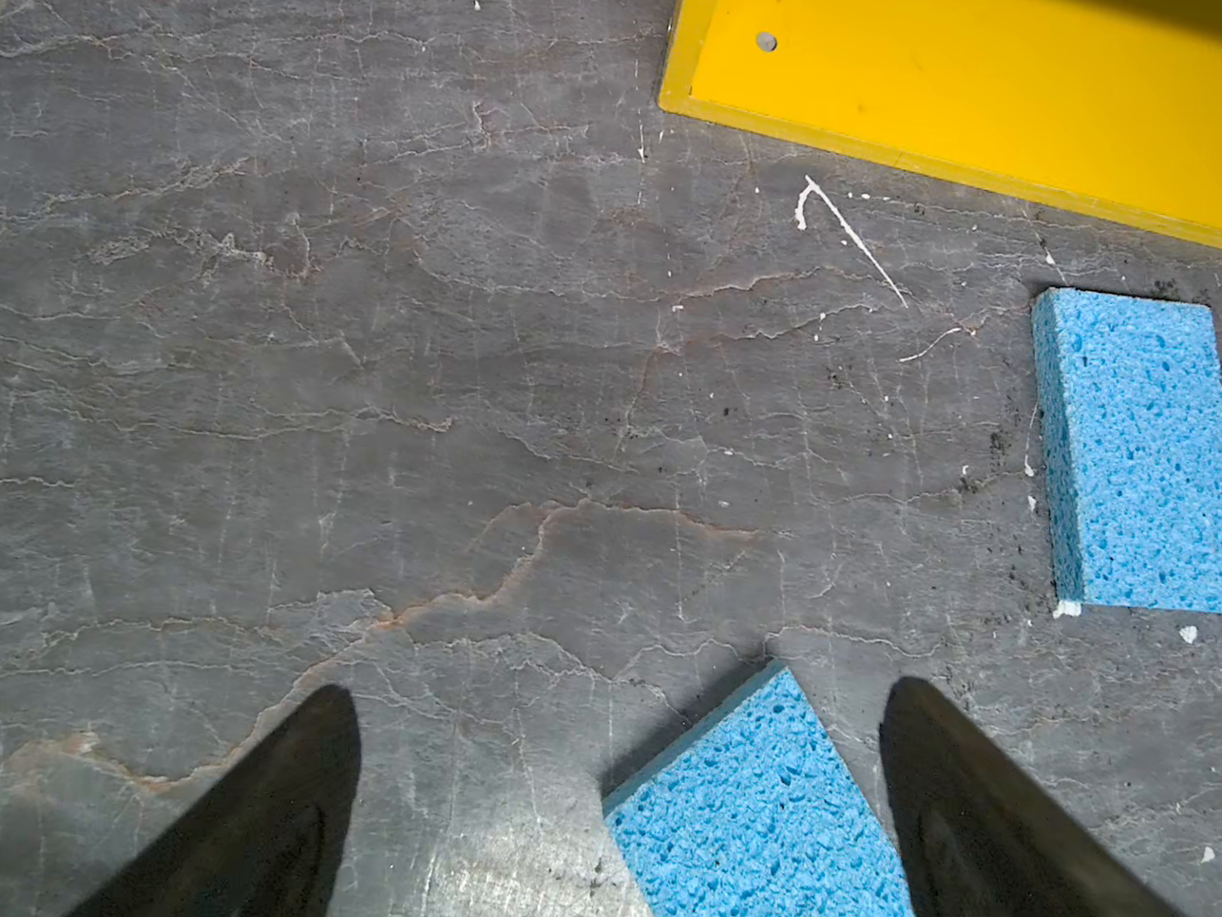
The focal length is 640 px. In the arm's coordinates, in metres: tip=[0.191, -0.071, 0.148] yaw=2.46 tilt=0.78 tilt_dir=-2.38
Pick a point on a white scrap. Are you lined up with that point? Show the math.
White scrap: at (811, 187)
Where the gripper would land if lowered straight down: (567, 646)
Gap right in the image ≈ 0.105 m
Gap up in the image ≈ 0.178 m
Image right, in the arm's axes = (cos(yaw), sin(yaw)) = (cos(2.46), sin(2.46)) = (-0.777, 0.630)
Image up, in the arm's axes = (-sin(yaw), cos(yaw)) = (-0.630, -0.777)
Move = gap right × image right + gap up × image up = 0.105 × (-0.777, 0.630) + 0.178 × (-0.630, -0.777) = (-0.194, -0.072) m
Goal = tip + move = (0.191, -0.071) + (-0.194, -0.072) = (-0.003, -0.143) m
Distance to move = √((-0.194)² + (-0.072)²) = 0.207 m
Lined up (within 0.02 m)? 0.207 ≥ 0.02, so no
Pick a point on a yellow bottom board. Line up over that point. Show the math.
Yellow bottom board: at (1052, 32)
Where the gripper would land if lowered straight down: (567, 646)
Gap right in the image ≈ 0.228 m
Gap up in the image ≈ 0.256 m
Image right, in the arm's axes = (cos(yaw), sin(yaw)) = (cos(2.46), sin(2.46)) = (-0.777, 0.630)
Image up, in the arm's axes = (-sin(yaw), cos(yaw)) = (-0.630, -0.777)
Move = gap right × image right + gap up × image up = 0.228 × (-0.777, 0.630) + 0.256 × (-0.630, -0.777) = (-0.338, -0.055) m
Goal = tip + move = (0.191, -0.071) + (-0.338, -0.055) = (-0.147, -0.126) m
Distance to move = √((-0.338)² + (-0.055)²) = 0.342 m
Lined up to begin with (within 0.02 m)? 0.342 ≥ 0.02, so no
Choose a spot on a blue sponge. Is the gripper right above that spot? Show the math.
Blue sponge: at (1147, 496)
Where the gripper would land if lowered straight down: (567, 646)
Gap right in the image ≈ 0.230 m
Gap up in the image ≈ 0.050 m
Image right, in the arm's axes = (cos(yaw), sin(yaw)) = (cos(2.46), sin(2.46)) = (-0.777, 0.630)
Image up, in the arm's axes = (-sin(yaw), cos(yaw)) = (-0.630, -0.777)
Move = gap right × image right + gap up × image up = 0.230 × (-0.777, 0.630) + 0.050 × (-0.630, -0.777) = (-0.210, 0.106) m
Goal = tip + move = (0.191, -0.071) + (-0.210, 0.106) = (-0.019, 0.035) m
Distance to move = √((-0.210)² + 0.106²) = 0.235 m
Lined up (within 0.02 m)? 0.235 ≥ 0.02, so no
